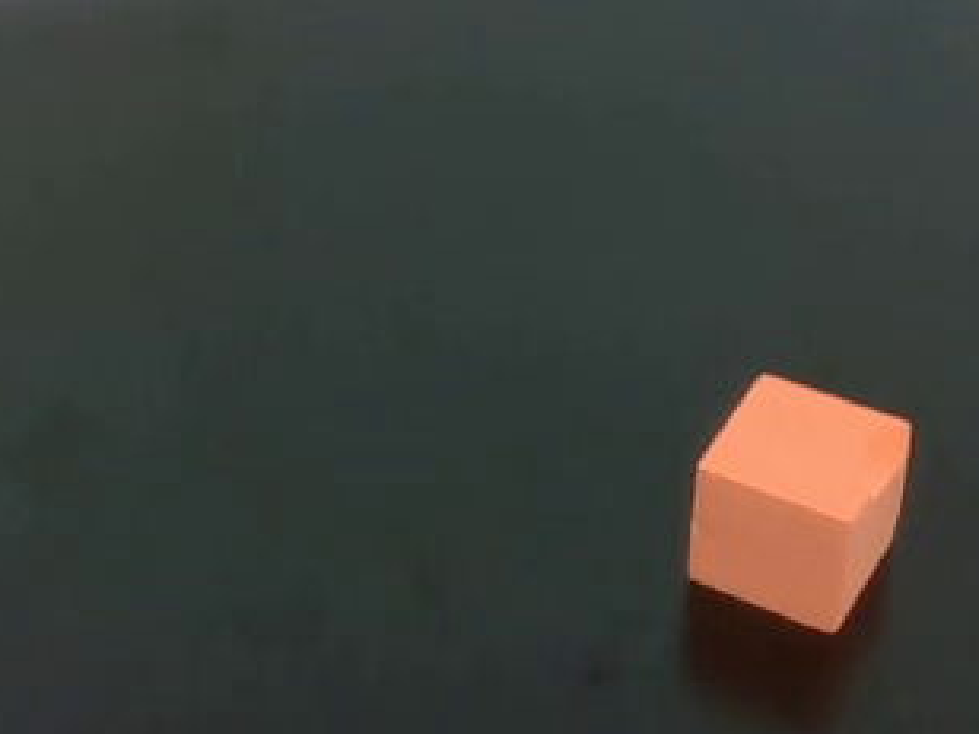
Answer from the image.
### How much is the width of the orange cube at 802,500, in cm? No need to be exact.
5

